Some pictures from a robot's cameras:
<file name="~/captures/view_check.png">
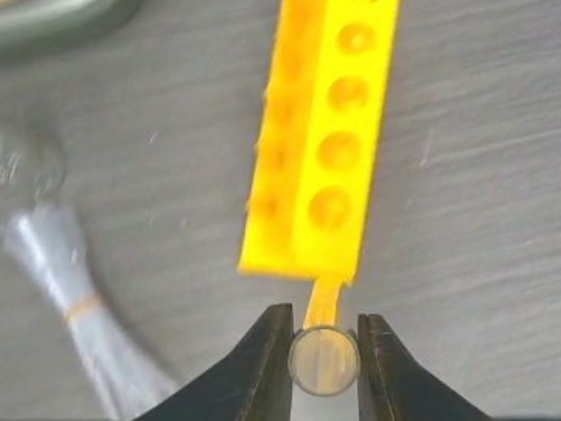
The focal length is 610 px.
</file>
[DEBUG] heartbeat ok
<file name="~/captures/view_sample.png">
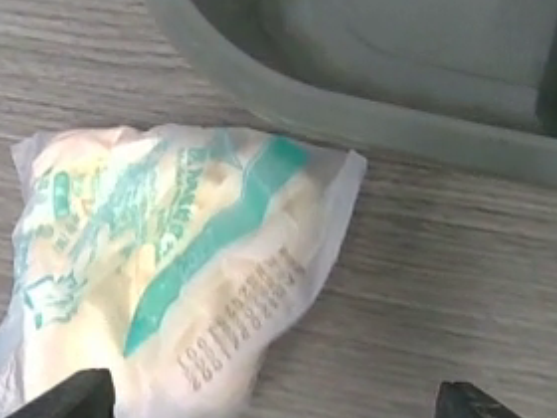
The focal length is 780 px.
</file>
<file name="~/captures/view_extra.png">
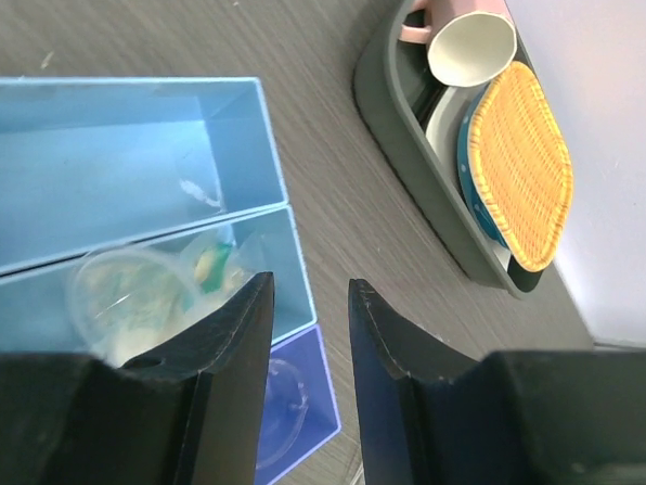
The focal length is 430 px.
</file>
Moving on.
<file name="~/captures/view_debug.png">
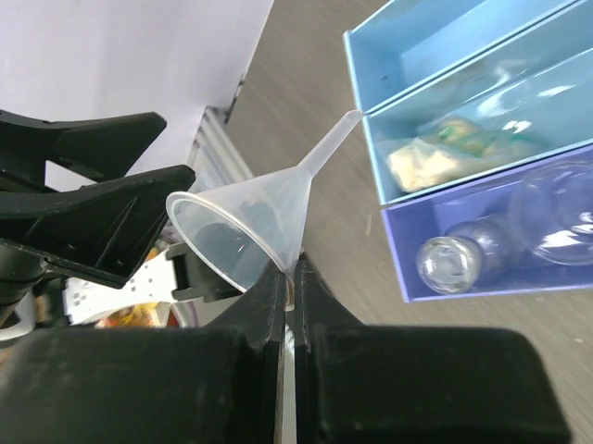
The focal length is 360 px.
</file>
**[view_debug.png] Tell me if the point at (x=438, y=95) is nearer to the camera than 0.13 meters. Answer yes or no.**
no

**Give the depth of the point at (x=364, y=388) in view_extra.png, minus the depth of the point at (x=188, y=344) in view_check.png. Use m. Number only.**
-0.321

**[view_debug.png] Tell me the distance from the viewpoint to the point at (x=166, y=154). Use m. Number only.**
0.678

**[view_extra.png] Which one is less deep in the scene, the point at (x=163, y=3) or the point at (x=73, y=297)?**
point at (x=73, y=297)

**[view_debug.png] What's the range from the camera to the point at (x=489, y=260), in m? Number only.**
0.237

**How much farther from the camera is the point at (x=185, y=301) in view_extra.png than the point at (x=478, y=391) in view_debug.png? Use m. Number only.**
0.249

